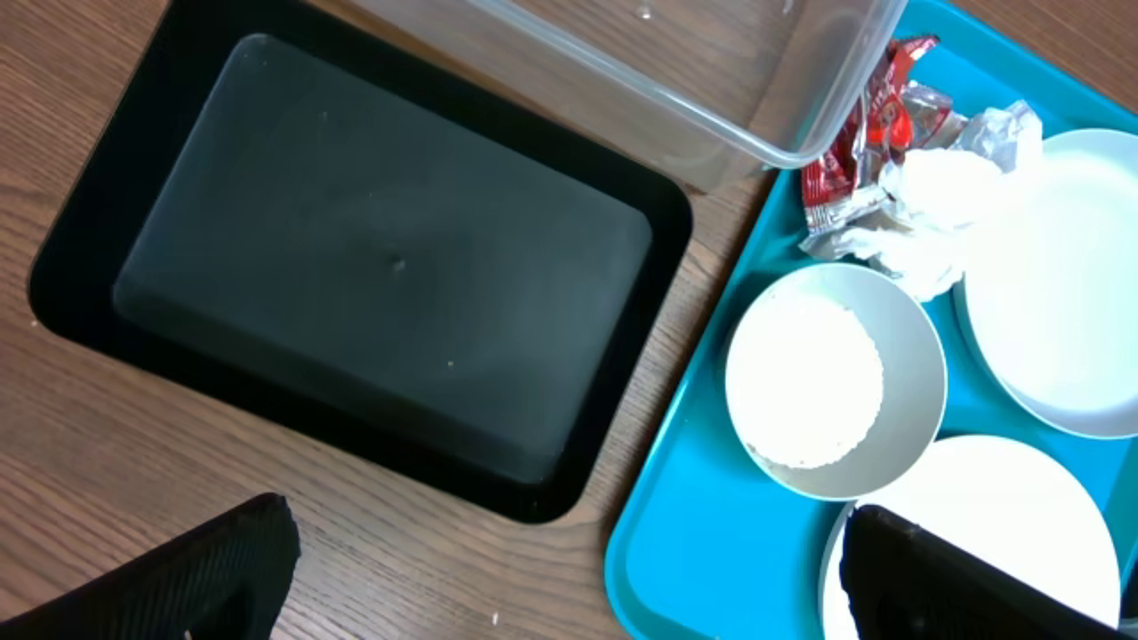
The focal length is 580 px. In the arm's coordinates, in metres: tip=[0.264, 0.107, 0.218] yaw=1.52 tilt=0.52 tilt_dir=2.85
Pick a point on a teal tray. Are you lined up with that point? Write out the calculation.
Teal tray: pixel (713, 559)
Going straight down, the gripper lands at: (512, 403)
Offset right in the picture ≈ 0.116 m
Offset up in the picture ≈ -0.089 m
Picture right, in the arm's axes = (cos(yaw), sin(yaw)) = (cos(1.52), sin(1.52)) = (0.051, 0.999)
Picture up, in the arm's axes = (-sin(yaw), cos(yaw)) = (-0.999, 0.051)
Move = offset right * picture right + offset up * picture up = 0.116 * (0.051, 0.999) + (-0.089) * (-0.999, 0.051) = (0.095, 0.111) m
Target = tip + move = (0.264, 0.107) + (0.095, 0.111) = (0.359, 0.218) m
Distance to move = sqrt(0.095^2 + 0.111^2) = 0.146 m
Lined up (within 0.02 m)? 0.146 >= 0.02, so no
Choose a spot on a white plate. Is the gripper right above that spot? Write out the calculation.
White plate: pixel (1044, 292)
Going straight down, the gripper lands at: (512, 403)
Offset right in the picture ≈ 0.330 m
Offset up in the picture ≈ 0.069 m
Picture right, in the arm's axes = (cos(yaw), sin(yaw)) = (cos(1.52), sin(1.52)) = (0.051, 0.999)
Picture up, in the arm's axes = (-sin(yaw), cos(yaw)) = (-0.999, 0.051)
Move = offset right * picture right + offset up * picture up = 0.330 * (0.051, 0.999) + 0.069 * (-0.999, 0.051) = (-0.052, 0.333) m
Target = tip + move = (0.264, 0.107) + (-0.052, 0.333) = (0.212, 0.440) m
Distance to move = sqrt((-0.052)^2 + 0.333^2) = 0.337 m
Lined up (within 0.02 m)? 0.337 >= 0.02, so no
